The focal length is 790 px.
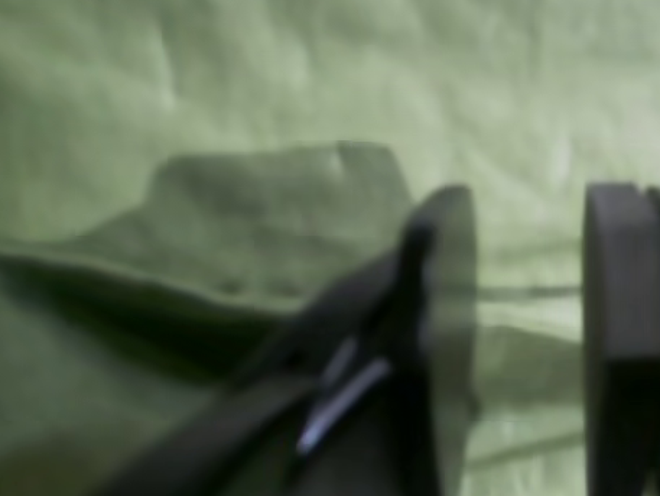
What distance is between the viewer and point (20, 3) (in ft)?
0.547

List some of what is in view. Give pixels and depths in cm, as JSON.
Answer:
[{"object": "T-shirt", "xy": [626, 64], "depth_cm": 19.2}]

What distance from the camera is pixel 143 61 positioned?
17.0 centimetres

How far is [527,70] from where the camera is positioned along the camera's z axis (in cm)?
18.7

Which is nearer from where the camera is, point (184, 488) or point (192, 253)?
point (184, 488)

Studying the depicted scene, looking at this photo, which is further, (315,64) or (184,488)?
(315,64)

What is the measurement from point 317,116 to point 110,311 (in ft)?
0.183

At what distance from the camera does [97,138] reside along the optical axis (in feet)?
0.545

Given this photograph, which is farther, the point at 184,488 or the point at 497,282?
the point at 497,282

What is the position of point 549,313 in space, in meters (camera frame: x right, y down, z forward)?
(0.051, 0.015, 0.180)

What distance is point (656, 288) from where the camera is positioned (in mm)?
87

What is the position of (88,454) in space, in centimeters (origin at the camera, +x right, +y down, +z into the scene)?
(-4.2, 3.8, 16.0)

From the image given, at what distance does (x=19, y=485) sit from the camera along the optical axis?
15.8 centimetres

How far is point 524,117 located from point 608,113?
0.024 meters

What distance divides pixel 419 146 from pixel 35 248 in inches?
3.02

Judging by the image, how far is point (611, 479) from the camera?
3.61 inches

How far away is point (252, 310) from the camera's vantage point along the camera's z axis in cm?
16.6

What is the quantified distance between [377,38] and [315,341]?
104mm
